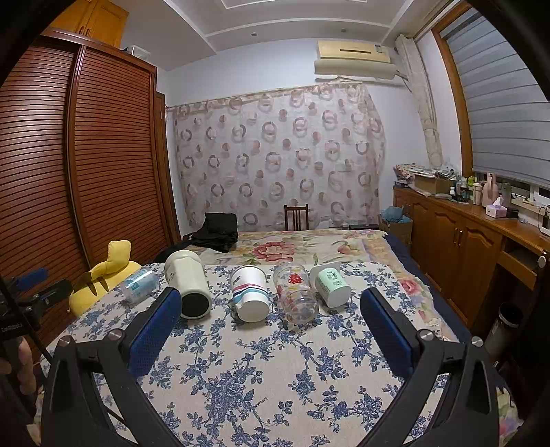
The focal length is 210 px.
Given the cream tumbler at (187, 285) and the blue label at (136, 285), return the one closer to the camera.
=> The cream tumbler, by the look of it.
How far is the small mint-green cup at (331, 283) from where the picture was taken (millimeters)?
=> About 333 millimeters.
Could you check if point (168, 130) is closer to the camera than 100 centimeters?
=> No
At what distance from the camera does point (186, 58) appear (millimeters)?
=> 1781 millimeters or so.
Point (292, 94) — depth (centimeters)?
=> Approximately 185.2 centimeters.
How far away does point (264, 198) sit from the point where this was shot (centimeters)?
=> That's 223.5 centimeters.
